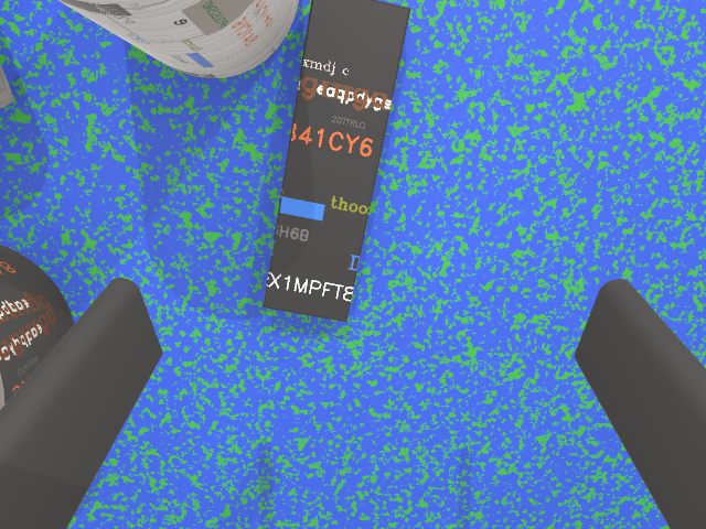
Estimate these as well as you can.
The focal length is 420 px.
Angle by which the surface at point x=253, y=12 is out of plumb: 0 degrees
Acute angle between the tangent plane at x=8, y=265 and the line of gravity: 8 degrees
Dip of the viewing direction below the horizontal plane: 77 degrees
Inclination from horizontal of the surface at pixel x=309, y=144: 0 degrees
